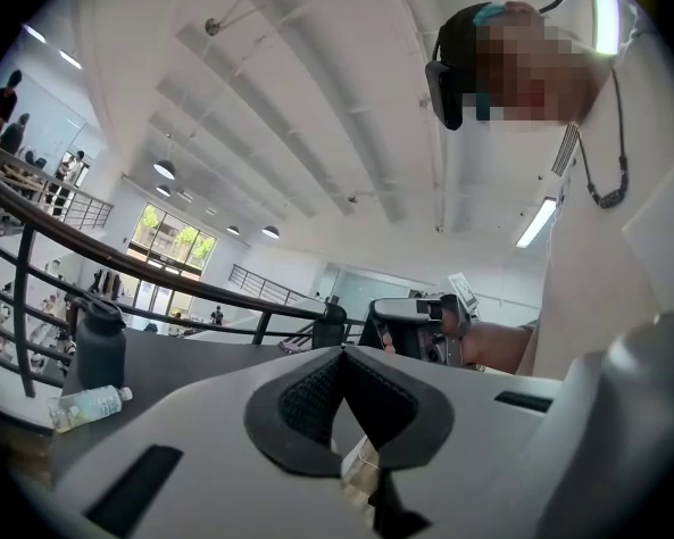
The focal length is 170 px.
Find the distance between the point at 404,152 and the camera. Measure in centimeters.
201 cm
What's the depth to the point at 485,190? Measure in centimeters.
195 cm
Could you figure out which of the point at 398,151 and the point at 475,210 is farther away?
The point at 475,210
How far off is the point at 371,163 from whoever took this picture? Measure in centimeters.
233 cm
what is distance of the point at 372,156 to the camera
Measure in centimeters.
227 cm
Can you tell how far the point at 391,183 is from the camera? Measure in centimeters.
261 cm
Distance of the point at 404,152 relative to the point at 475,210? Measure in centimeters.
167 cm
